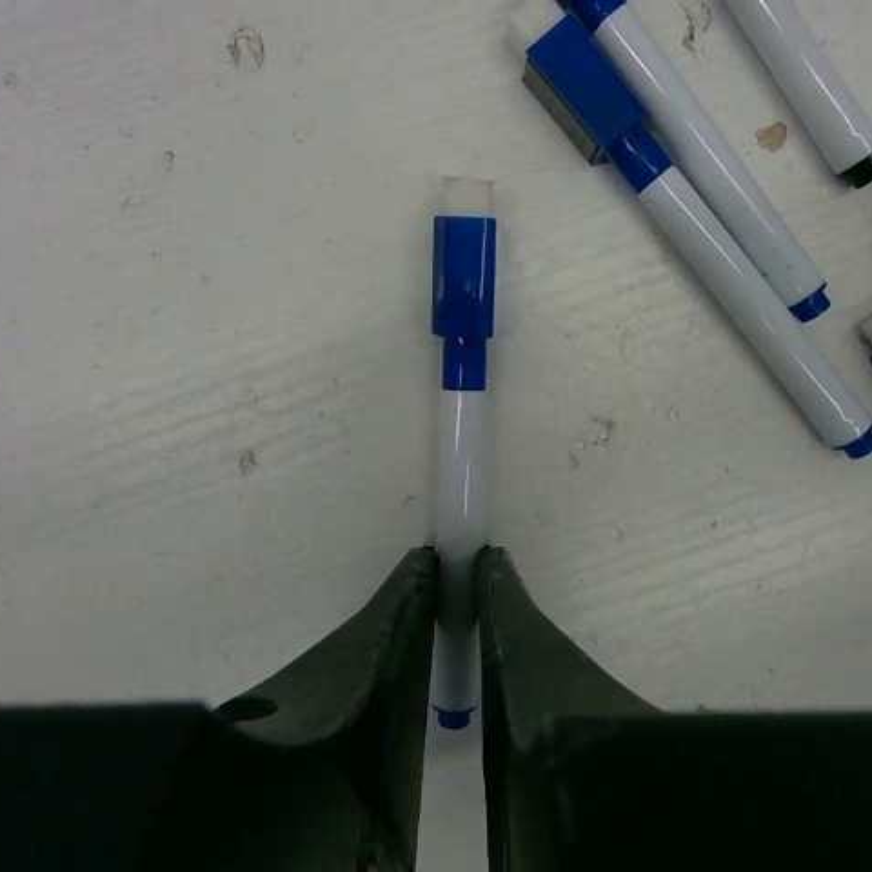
the thin white pen barrel at pixel (829, 404) range from camera (m)	0.144
length of the thin white pen barrel at pixel (829, 404) (m)	0.066
viewer distance to the blue cap at pixel (816, 304) (m)	0.142
